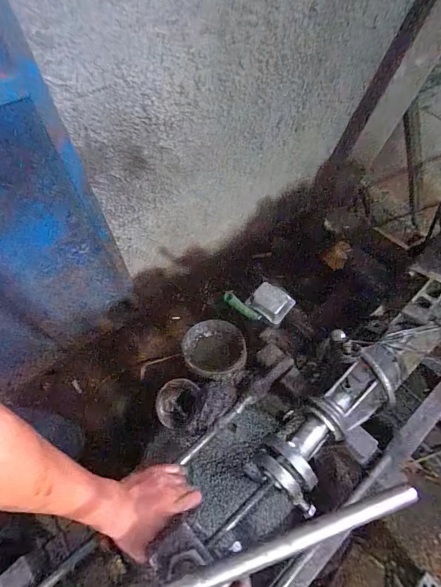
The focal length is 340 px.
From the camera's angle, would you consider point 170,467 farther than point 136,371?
No

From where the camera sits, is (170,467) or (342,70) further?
(342,70)

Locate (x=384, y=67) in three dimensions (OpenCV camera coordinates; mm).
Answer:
(580, -801, 1204)

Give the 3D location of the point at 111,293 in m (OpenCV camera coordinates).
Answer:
(-0.381, -0.001, 1.189)

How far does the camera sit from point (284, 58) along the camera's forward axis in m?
0.954

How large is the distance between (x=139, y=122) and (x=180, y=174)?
22.1cm

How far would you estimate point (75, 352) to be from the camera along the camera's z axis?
128.4cm

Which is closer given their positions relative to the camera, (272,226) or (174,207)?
(174,207)

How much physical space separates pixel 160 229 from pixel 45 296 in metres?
0.425

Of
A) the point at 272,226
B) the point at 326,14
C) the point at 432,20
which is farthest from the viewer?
the point at 272,226

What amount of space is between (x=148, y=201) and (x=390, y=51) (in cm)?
100.1

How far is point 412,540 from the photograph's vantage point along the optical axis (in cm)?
107.4

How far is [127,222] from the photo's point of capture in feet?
3.478

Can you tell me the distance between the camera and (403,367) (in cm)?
54.9

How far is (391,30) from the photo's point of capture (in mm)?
1118

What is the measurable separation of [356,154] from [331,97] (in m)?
0.282

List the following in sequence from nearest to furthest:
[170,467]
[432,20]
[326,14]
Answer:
[170,467] → [326,14] → [432,20]

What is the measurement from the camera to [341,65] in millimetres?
1105

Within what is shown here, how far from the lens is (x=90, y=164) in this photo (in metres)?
0.849

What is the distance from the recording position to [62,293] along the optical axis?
107.3cm

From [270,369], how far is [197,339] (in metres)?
0.163

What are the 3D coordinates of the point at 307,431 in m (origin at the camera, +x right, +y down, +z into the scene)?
(0.126, 0.200, 0.492)

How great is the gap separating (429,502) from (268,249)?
1.096 m
